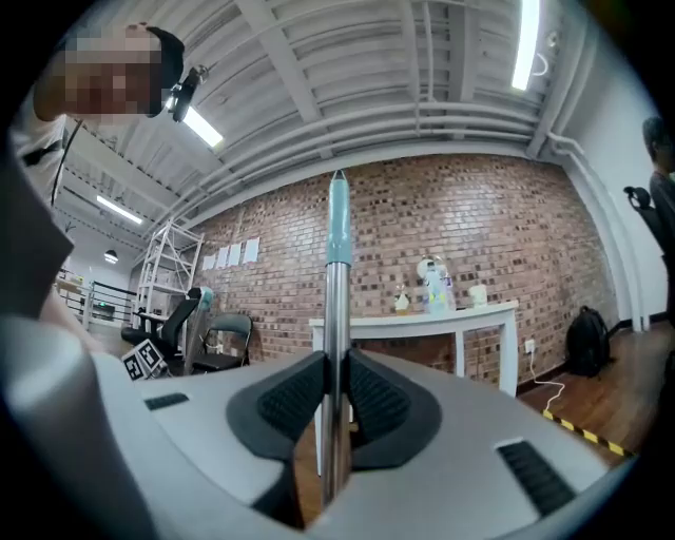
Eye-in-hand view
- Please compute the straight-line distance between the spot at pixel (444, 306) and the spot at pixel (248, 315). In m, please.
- Somewhere around 1.48 meters.
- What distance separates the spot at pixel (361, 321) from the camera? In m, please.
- Depth: 0.54 meters.
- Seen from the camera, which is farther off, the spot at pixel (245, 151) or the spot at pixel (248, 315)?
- It's the spot at pixel (245, 151).
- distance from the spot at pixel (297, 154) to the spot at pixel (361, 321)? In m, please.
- That's roughly 2.00 meters.
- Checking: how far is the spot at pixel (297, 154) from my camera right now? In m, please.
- Maybe 1.67 meters.
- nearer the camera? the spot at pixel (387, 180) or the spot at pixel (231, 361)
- The closer one is the spot at pixel (231, 361).
